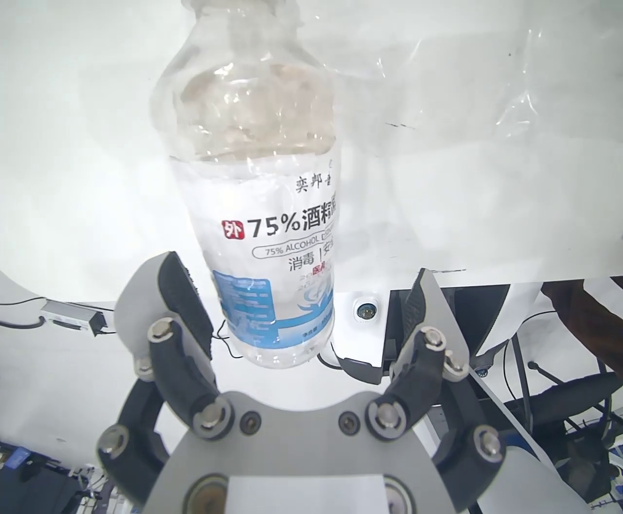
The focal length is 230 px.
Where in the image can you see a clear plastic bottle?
(257, 193)

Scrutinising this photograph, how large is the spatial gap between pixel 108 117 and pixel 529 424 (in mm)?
1687

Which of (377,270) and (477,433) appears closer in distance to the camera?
(477,433)

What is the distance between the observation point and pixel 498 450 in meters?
0.061

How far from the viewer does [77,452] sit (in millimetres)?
2461

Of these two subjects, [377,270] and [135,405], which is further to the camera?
[377,270]

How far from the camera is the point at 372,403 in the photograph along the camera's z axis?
0.060m

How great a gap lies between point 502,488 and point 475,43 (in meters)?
0.630

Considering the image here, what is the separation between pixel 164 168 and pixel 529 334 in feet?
5.994

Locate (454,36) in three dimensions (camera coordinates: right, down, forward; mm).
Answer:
(66, -96, 91)

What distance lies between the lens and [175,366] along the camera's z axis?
7.2 cm

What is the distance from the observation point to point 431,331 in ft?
0.284

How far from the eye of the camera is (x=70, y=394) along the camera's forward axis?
5.236 feet

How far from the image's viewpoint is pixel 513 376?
4.480 feet

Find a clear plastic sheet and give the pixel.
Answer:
(487, 98)

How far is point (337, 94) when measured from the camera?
10.7 centimetres

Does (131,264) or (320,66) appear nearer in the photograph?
(320,66)

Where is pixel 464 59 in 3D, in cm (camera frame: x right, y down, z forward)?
(7.3, -9.0, 9.6)

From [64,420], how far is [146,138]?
315.9 cm
